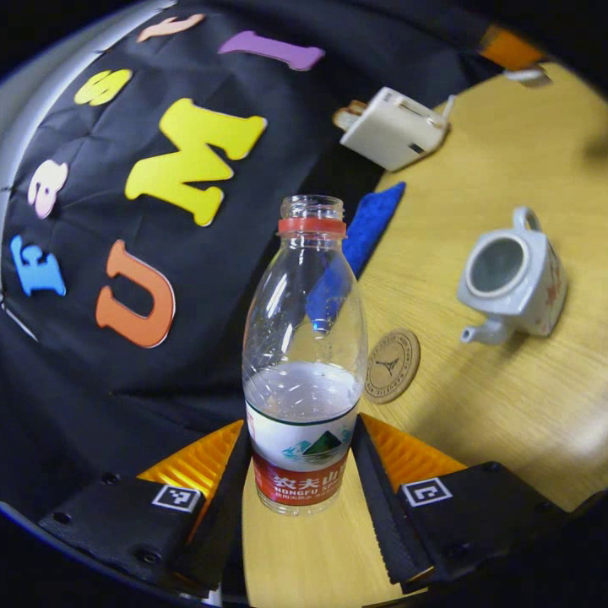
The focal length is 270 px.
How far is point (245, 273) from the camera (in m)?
0.633
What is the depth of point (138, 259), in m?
0.628
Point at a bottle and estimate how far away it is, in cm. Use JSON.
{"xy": [305, 355], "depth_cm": 10.1}
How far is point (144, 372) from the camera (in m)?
0.701
